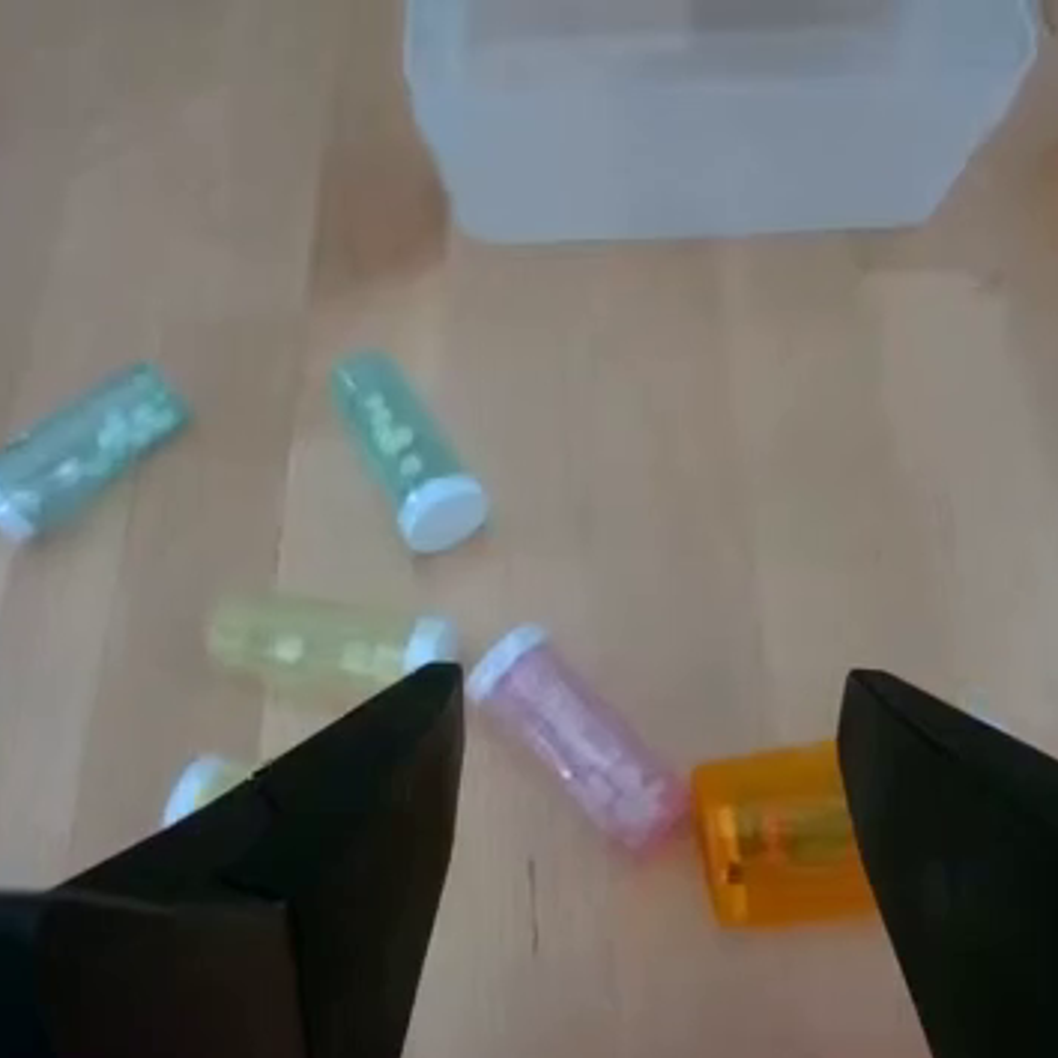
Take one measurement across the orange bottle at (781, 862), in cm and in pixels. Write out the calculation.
Real span: about 3.9 cm
Edges: (759, 754), (795, 924)
Apparent span = sqrt((795 - 759)^2 + (924 - 754)^2) = 174 px
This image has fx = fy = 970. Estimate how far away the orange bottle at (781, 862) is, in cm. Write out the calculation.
Depth = focal length * real span / apparent span = 970 * 3.9 / 174 = 21.7 cm
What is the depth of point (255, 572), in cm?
28.2
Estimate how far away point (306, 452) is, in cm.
29.9
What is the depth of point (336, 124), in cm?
36.1
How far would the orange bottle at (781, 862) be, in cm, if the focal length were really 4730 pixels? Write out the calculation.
Depth = focal length * real span / apparent span = 4730 * 3.9 / 174 = 106.0 cm
